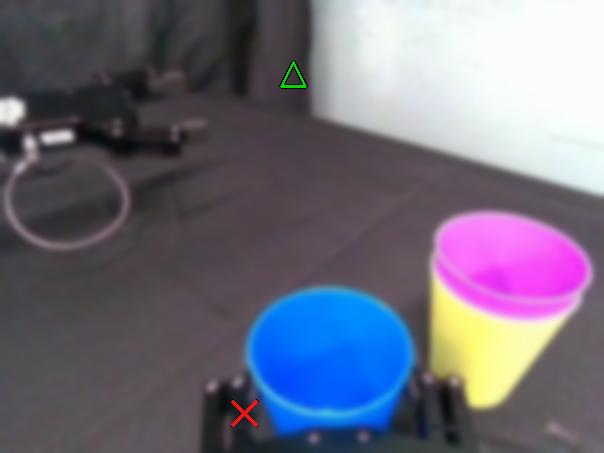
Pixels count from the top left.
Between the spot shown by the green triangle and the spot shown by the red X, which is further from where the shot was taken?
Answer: The more distant is the spot shown by the green triangle.
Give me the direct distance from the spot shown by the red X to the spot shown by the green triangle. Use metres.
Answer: approx 0.780 metres
